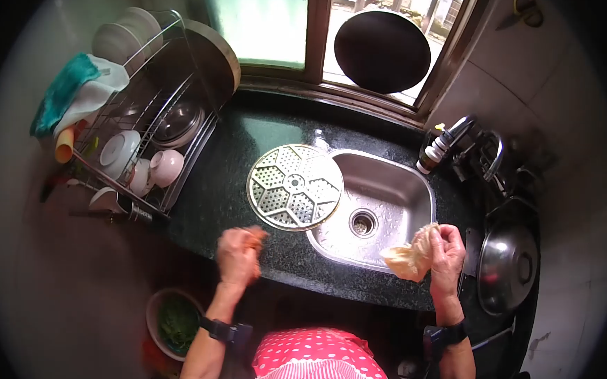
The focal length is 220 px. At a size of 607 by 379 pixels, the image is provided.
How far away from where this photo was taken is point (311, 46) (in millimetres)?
518

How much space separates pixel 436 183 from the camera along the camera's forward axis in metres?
0.640

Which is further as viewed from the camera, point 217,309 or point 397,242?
point 397,242

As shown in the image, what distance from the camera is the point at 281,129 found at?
696 mm

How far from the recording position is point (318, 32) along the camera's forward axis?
469 millimetres

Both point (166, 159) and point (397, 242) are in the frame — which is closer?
point (166, 159)

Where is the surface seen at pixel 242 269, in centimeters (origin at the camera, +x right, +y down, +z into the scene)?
(-11.6, 15.1, 37.8)

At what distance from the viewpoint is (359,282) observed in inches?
19.80

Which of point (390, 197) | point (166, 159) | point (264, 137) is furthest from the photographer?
point (390, 197)

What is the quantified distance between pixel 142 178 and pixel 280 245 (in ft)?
1.478

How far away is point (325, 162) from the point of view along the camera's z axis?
0.642 m

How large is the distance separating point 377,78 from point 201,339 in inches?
33.40

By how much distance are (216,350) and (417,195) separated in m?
0.734

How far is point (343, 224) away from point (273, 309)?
2.212 feet

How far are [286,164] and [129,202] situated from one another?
0.445 m

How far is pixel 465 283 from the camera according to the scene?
0.483 metres

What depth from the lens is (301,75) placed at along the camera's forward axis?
0.639 meters

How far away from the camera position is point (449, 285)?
249 millimetres

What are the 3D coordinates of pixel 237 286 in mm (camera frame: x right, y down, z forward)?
(-122, 178, 356)

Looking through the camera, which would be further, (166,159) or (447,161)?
(447,161)

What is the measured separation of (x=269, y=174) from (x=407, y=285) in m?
0.507

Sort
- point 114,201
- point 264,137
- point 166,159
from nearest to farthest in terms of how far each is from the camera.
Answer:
point 114,201, point 166,159, point 264,137

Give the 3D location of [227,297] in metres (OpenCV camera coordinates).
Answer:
(-0.140, 0.195, 0.338)
